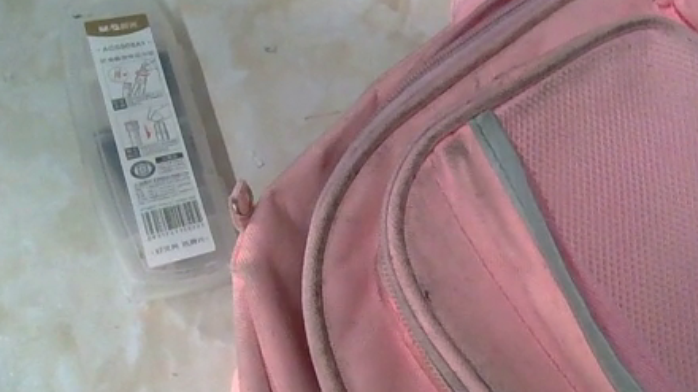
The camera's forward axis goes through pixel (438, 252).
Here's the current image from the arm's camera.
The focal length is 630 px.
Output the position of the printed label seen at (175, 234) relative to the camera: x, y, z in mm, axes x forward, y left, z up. (231, 97, 7)
